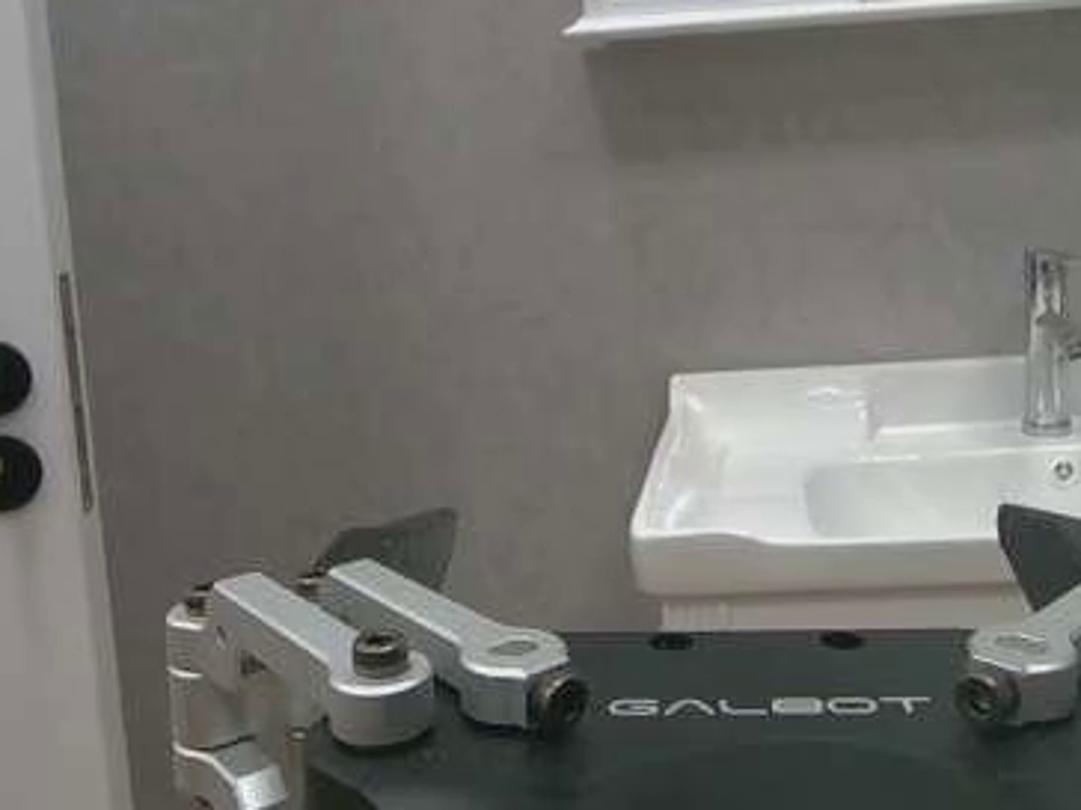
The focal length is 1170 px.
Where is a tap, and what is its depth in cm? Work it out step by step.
Pixel: (1058, 342)
Edges: (1054, 434), (1058, 253)
Span in pixels = √((1058 − 1054)² + (434 − 253)²) = 181 px
Physical span ≈ 19.0 cm
Distance from the camera = focal length × physical span / span in pixels = 1170 × 19.0 / 181 = 122.8 cm
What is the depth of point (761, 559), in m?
0.846
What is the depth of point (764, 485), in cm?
109.3
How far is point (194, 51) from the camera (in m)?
1.332
